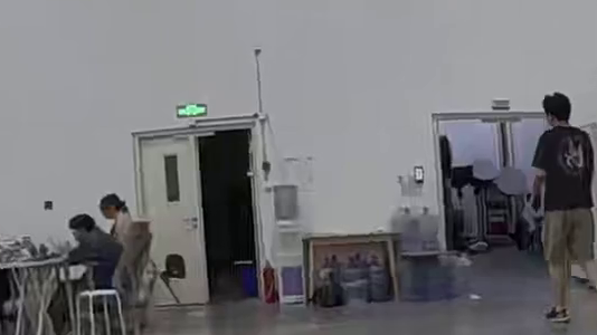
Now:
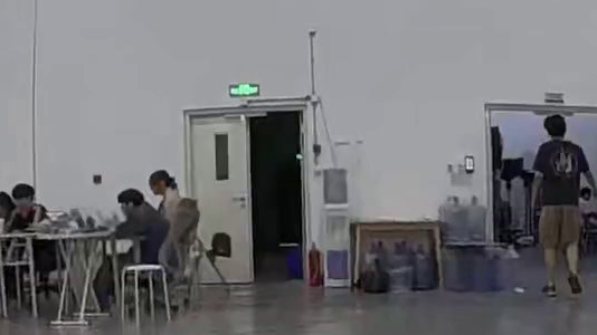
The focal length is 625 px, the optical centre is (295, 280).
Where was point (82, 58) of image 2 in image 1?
[29, 84]
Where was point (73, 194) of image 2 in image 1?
[24, 222]
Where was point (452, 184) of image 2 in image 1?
[403, 195]
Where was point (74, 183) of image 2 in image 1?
[25, 211]
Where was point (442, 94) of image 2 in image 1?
[391, 107]
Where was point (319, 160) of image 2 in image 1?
[269, 177]
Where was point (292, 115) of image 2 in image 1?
[240, 133]
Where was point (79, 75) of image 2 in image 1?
[27, 101]
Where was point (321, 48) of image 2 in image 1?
[267, 65]
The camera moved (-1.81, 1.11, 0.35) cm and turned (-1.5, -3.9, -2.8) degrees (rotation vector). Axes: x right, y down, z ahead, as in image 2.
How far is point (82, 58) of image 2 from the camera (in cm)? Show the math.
Same point in image 1: (29, 84)
Lens distortion: too large to triangulate
Depth by eye: about 748.0 cm
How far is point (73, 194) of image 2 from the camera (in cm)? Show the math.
Same point in image 1: (24, 222)
Lens distortion: too large to triangulate
Depth by eye: about 766.4 cm
